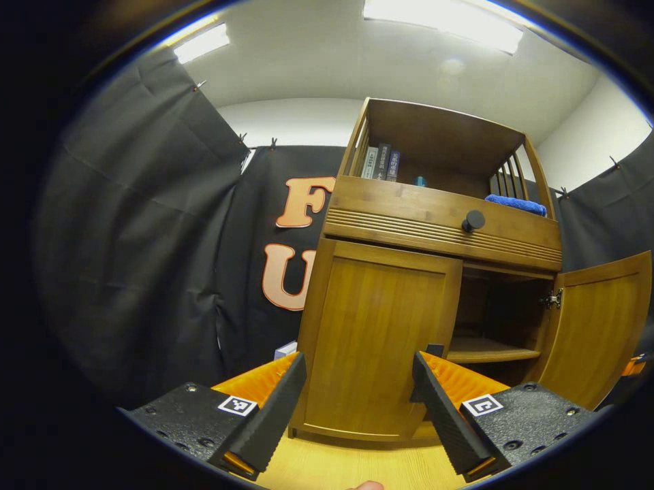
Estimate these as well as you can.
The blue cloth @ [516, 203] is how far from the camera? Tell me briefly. About 0.327m from the camera.
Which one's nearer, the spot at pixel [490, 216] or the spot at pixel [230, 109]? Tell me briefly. The spot at pixel [490, 216] sits closer.
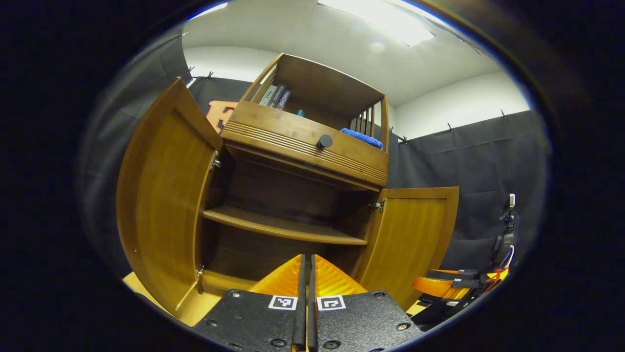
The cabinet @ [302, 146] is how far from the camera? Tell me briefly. About 0.377m from the camera.
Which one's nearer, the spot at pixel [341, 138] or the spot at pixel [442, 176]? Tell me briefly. The spot at pixel [341, 138] sits closer.
